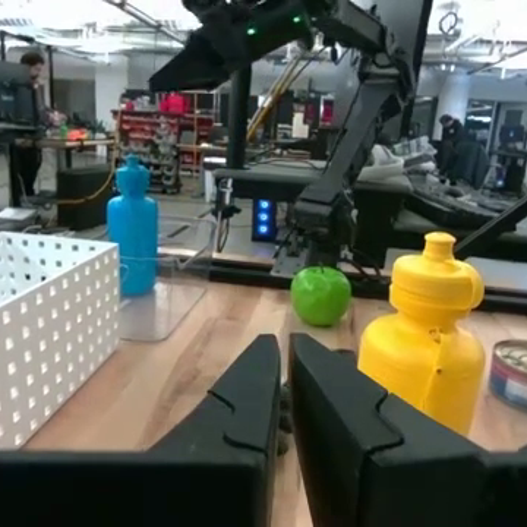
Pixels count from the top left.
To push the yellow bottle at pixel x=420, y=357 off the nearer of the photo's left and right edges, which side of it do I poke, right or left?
Left.
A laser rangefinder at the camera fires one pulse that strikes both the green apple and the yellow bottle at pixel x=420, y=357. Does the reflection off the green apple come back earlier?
No.
